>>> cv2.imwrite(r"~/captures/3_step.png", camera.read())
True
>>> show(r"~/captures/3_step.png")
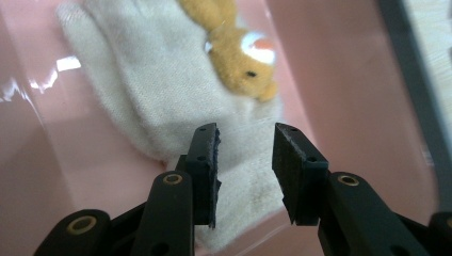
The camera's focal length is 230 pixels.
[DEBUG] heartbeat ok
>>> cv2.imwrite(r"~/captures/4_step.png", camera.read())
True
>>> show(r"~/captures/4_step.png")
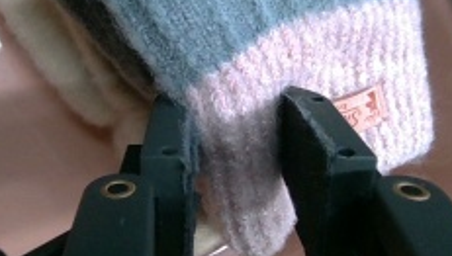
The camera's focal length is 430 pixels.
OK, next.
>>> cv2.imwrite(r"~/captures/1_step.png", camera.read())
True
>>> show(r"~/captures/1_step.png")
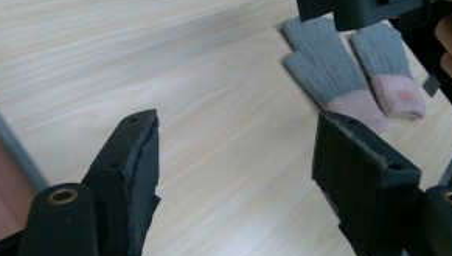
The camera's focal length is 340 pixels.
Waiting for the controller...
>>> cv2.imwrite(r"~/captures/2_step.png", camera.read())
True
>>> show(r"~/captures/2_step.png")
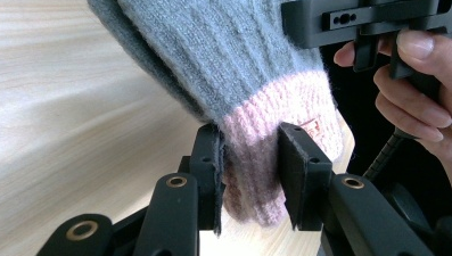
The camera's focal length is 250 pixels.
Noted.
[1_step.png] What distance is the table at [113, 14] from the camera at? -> roughly 10.9 in
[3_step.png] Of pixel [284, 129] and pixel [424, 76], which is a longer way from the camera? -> pixel [424, 76]
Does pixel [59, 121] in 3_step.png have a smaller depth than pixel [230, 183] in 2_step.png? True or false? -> false
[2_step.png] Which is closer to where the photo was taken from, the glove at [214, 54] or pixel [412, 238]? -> pixel [412, 238]
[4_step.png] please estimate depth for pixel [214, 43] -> roughly 3.4 in
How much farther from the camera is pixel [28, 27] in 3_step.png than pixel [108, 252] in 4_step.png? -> 2.8 in
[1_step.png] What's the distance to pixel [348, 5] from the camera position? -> roughly 5.7 in
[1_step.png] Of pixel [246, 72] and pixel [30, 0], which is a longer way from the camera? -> pixel [246, 72]
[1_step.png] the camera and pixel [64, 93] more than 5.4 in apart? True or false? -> true
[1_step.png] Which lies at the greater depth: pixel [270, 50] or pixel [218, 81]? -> pixel [270, 50]
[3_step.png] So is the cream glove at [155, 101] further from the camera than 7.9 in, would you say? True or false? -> false
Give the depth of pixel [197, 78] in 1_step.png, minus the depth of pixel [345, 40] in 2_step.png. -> 6.5 in
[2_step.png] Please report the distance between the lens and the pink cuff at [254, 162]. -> roughly 3.7 in
